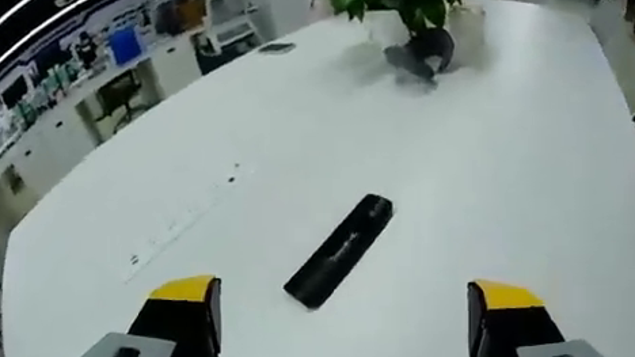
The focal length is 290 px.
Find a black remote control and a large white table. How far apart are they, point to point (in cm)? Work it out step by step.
Black remote control: pixel (338, 250), depth ≈ 27.6 cm
Large white table: pixel (510, 141), depth ≈ 38.0 cm
Offset in the image plane ≈ 27.5 cm
Depth offset = 38.0 - 27.6 = 10.4 cm
Distance = √(offset in the image plane² + depth offset²) = √(27.5² + 10.4²) = 29.4 cm
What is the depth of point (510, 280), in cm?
22.0
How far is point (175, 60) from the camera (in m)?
2.074
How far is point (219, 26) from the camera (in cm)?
226.5
